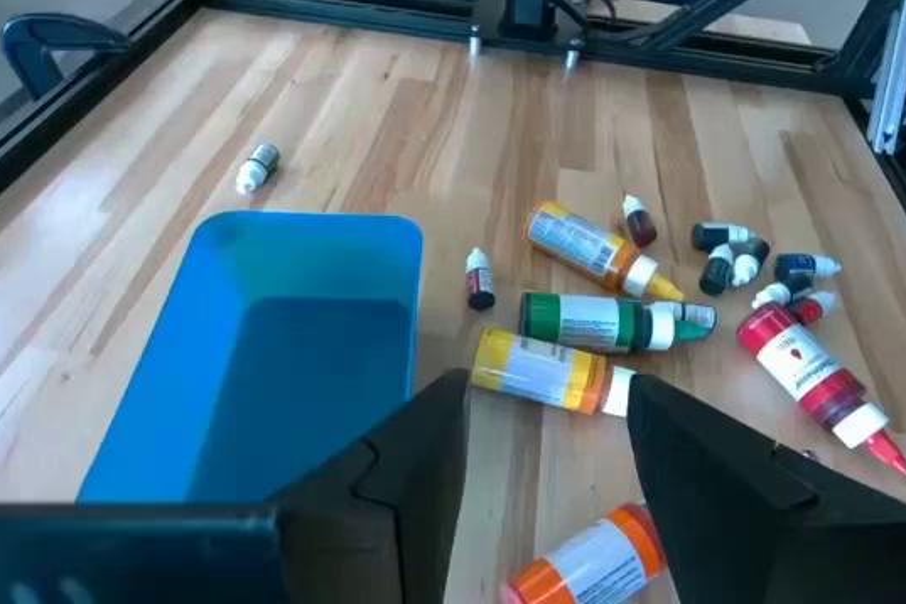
How far is the yellow bottle seen at (598, 252) in front of your fingers, counting only the gripper's forward direction? I need it in m. Format: JSON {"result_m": 0.275}
Exercise: find the lateral displacement from the fingertips to the yellow bottle seen at (598, 252). I need it in m. Format: JSON Count left as positive. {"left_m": -0.050}
how much left or right till im lined up with the blue tub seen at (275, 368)
I need it in m. Format: JSON Positive means left. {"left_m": 0.150}
What's the remaining forward stroke to the blue tub? I need it in m. Format: JSON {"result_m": 0.195}
